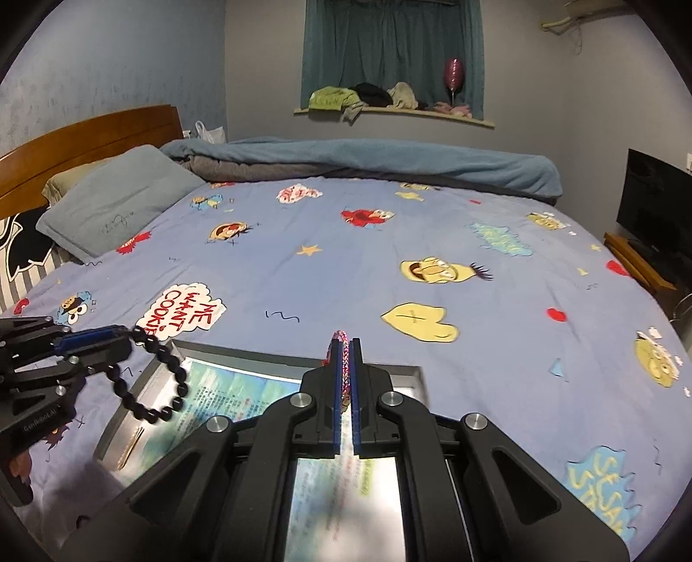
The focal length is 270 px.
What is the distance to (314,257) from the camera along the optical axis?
1.597 feet

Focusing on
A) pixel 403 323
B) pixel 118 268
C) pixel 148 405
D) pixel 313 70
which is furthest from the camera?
pixel 313 70

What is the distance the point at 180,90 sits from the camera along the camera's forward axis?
1227 millimetres

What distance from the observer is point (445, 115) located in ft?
5.483

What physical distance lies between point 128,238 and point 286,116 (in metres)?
1.791

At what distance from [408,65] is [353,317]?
8.923ft

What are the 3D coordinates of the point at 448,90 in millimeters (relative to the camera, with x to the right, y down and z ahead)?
(1022, -1862, 1920)

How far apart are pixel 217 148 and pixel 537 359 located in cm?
133.5

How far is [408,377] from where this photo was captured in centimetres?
23.6

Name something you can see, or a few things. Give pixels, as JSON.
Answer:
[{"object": "thin pink braided bracelet", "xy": [345, 367]}]

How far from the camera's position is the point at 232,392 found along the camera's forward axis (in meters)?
0.251

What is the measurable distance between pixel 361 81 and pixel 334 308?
8.557 ft

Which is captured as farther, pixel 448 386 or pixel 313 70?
pixel 313 70

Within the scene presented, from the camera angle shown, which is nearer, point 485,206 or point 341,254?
point 341,254

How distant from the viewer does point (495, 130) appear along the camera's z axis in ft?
5.295

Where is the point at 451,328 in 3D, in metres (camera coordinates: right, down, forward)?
(0.138, 0.058, 0.316)

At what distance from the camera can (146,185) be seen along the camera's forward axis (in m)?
0.774

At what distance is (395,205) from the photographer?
0.718 metres
